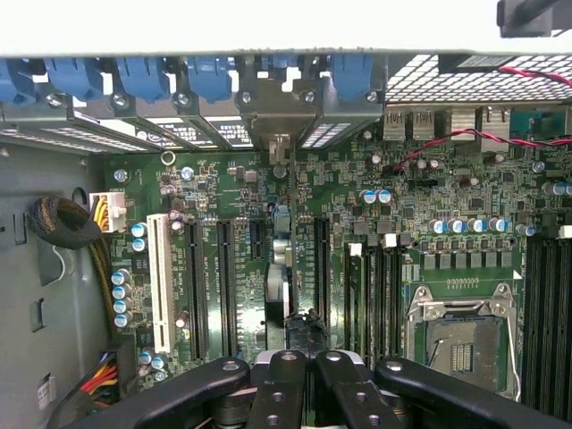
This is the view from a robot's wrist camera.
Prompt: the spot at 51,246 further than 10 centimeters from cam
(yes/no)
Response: Yes.

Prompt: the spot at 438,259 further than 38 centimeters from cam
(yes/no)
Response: No.

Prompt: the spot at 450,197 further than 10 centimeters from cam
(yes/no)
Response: Yes.

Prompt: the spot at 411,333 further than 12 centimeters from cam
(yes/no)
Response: Yes.

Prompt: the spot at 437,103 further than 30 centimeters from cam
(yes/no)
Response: No.

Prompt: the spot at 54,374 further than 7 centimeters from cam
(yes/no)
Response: Yes.

